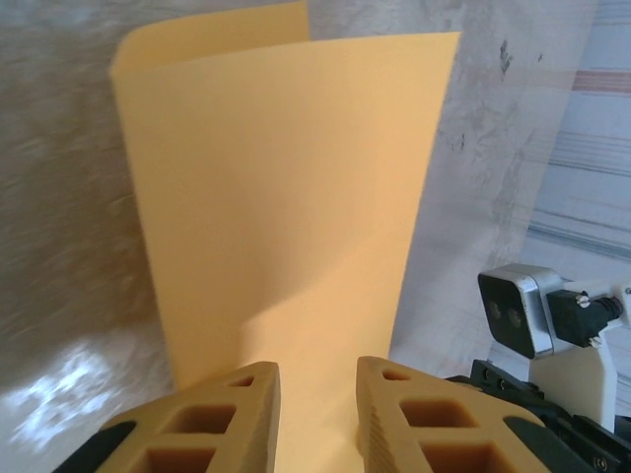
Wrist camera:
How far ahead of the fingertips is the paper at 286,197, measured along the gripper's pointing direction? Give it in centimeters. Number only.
4.6
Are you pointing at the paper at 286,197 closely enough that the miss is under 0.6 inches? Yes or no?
no
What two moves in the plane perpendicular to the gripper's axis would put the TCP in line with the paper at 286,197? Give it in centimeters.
left 0.9, up 2.9
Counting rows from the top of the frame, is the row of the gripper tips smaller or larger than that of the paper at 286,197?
larger
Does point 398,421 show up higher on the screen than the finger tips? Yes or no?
no
